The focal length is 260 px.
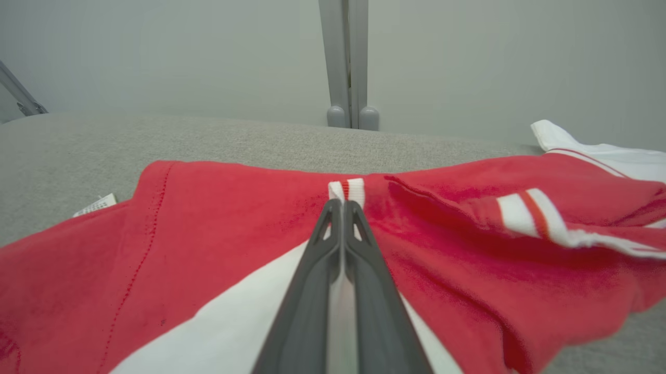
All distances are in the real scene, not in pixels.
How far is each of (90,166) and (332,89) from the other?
0.394m

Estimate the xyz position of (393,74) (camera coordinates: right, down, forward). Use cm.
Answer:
(10.9, -20.2, 45.7)

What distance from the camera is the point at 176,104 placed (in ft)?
2.033

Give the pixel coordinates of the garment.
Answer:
[234,217]

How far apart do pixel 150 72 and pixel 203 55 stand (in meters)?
0.167

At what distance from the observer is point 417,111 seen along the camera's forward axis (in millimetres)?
494

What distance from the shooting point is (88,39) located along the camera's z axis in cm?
54.6

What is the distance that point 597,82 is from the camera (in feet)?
1.252

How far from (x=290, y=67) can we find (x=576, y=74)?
0.478 m

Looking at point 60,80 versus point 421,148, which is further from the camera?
point 60,80

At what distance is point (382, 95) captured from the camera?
0.492 meters

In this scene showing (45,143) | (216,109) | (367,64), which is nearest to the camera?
(45,143)

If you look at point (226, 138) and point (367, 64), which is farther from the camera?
point (367, 64)

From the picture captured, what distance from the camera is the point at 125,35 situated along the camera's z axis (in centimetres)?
51.8

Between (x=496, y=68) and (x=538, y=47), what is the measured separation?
6.0 cm

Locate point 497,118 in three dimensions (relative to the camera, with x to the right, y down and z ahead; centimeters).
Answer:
(30.2, -12.6, 46.3)

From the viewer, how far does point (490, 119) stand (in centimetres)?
46.8

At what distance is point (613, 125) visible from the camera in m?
0.417
